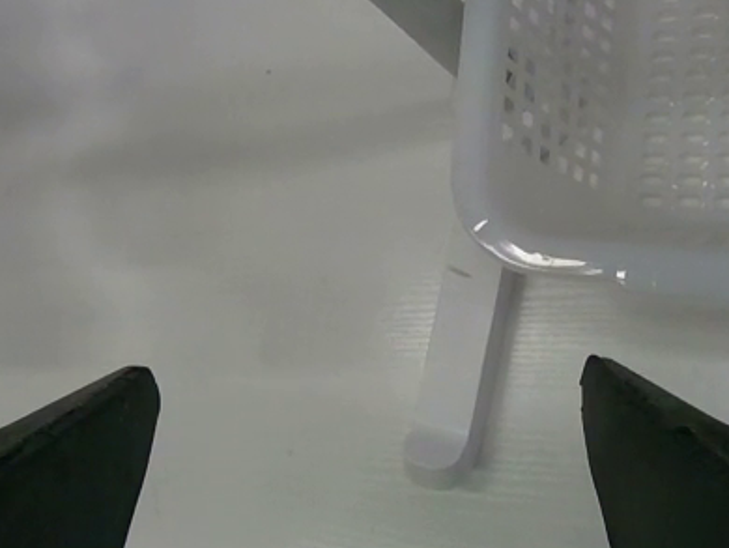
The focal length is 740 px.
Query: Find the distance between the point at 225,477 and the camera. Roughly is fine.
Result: It's roughly 42 cm from the lens.
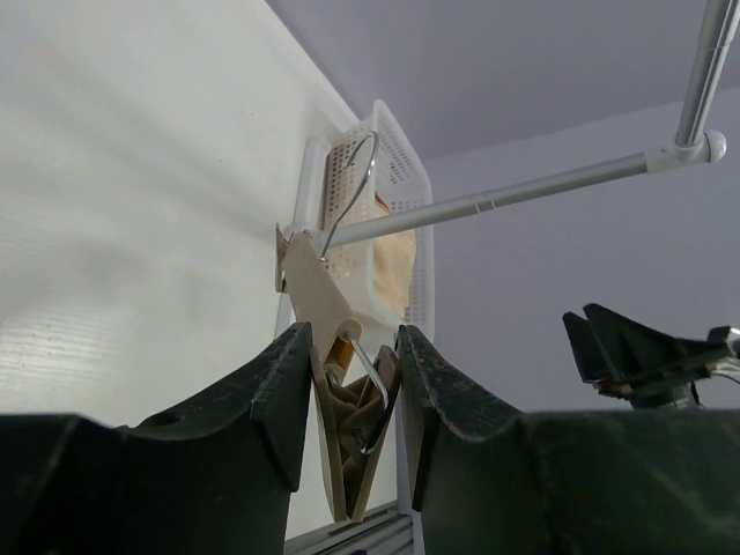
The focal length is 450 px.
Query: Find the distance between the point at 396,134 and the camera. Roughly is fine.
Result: It's roughly 76 cm from the lens.
